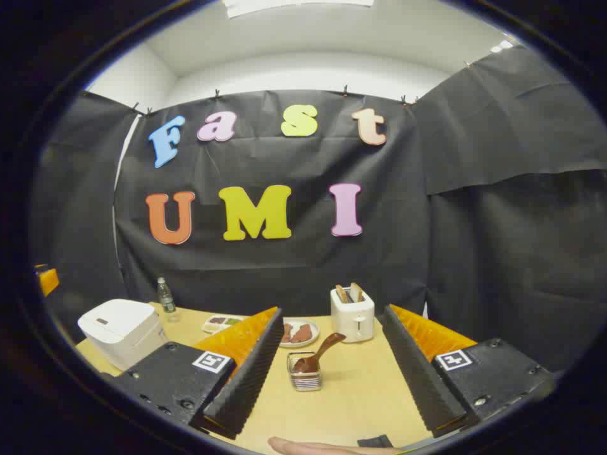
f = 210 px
1. Any bottle in view? Answer yes or no.
Yes
2. how far is pixel x=315, y=146 from pixel x=341, y=157 in real life
Approximately 6.3 inches.
3. Report the depth value at pixel x=272, y=181.
It's 39.6 inches away.
4. How far away does the toaster sit from the point where this was shot? (Use NOT_FOUND if it's out of view.)
The camera is 22.4 inches from the toaster.
